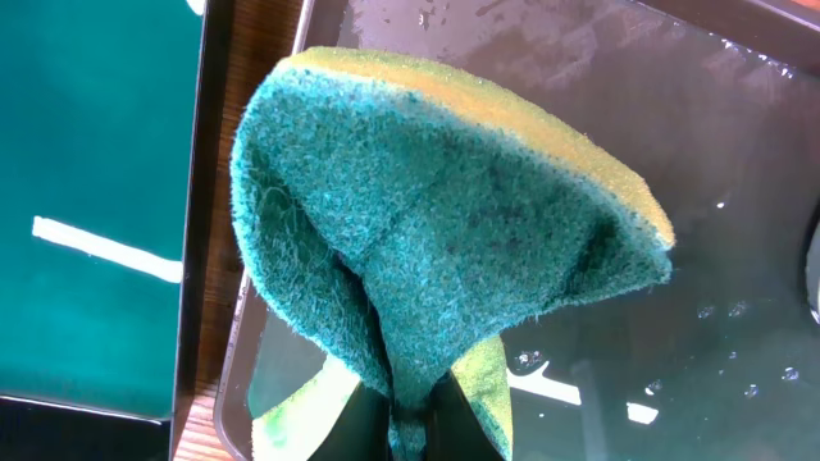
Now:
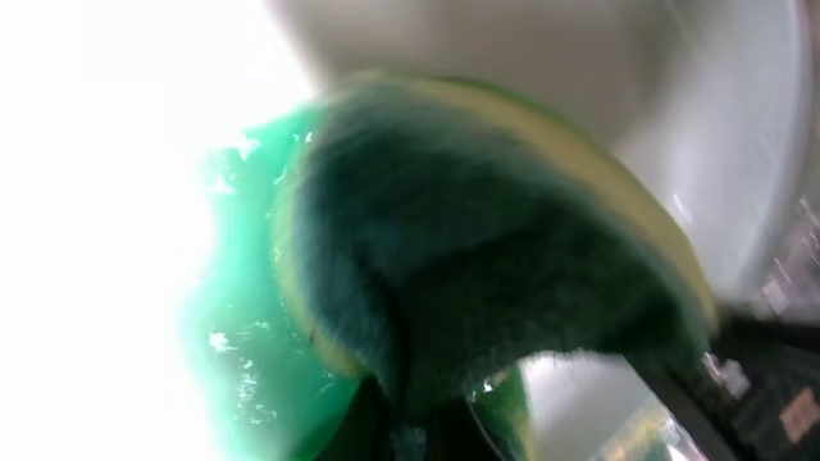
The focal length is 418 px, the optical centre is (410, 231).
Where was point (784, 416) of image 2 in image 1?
out of view
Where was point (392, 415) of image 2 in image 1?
on the gripper
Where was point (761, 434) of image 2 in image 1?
out of view
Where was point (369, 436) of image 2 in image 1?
on the gripper
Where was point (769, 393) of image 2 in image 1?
out of view
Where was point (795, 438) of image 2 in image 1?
out of view
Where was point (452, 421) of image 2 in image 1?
on the gripper
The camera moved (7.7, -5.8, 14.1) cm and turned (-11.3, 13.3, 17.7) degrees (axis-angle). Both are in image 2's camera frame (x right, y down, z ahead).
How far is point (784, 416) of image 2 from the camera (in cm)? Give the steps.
In image 1: out of view, so can't triangulate
Depth by eye ≈ 10.7 cm
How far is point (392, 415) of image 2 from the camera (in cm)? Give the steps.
In image 1: it moves with the camera, so can't triangulate
Depth by eye ≈ 7.2 cm
